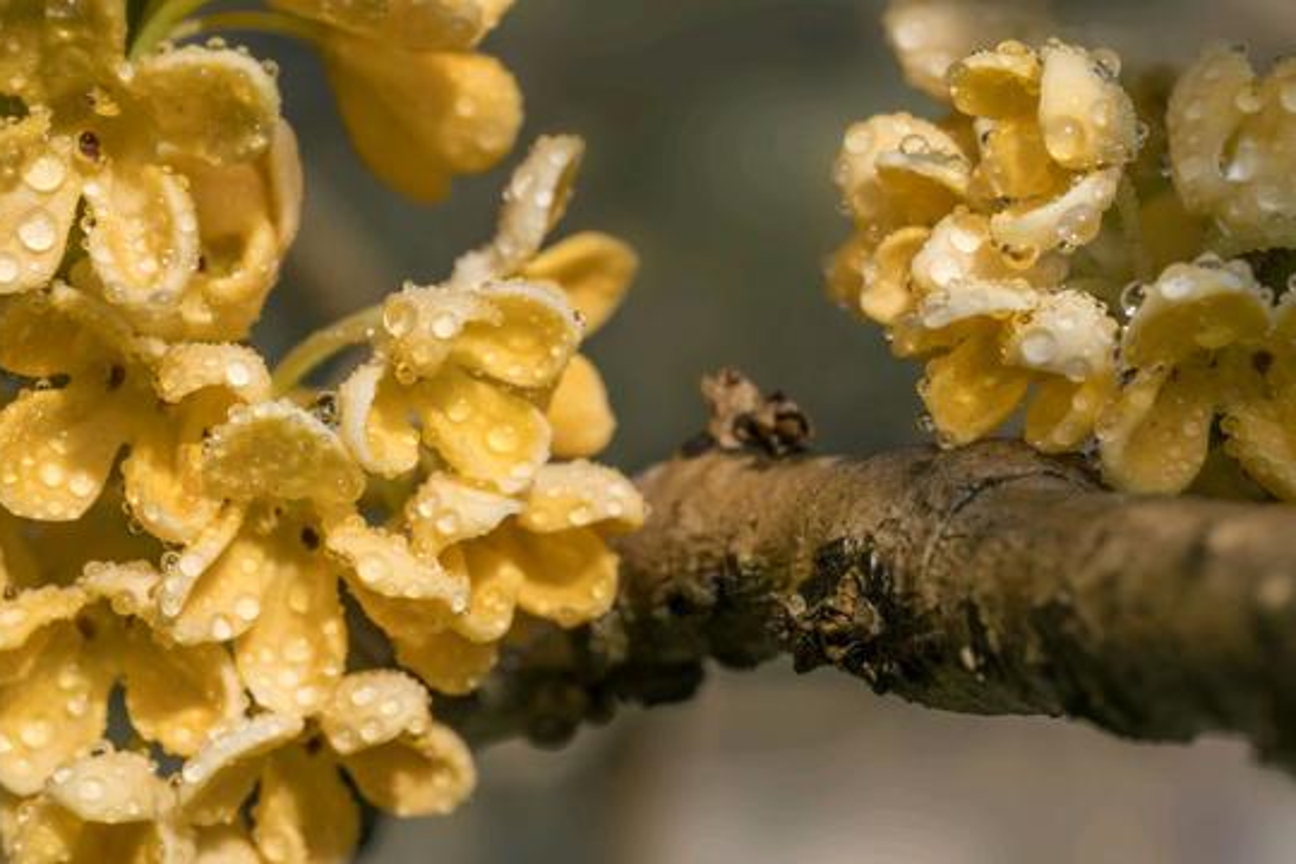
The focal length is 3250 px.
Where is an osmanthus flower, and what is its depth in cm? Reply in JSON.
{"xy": [478, 349], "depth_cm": 8.9}
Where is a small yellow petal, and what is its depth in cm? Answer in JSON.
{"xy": [238, 241], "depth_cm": 9.0}
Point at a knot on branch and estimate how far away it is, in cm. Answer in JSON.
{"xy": [846, 615], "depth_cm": 8.4}
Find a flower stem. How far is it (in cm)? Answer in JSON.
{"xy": [250, 25], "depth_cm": 9.3}
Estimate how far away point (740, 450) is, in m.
0.097
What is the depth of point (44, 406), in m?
0.088
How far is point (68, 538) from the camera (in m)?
0.092
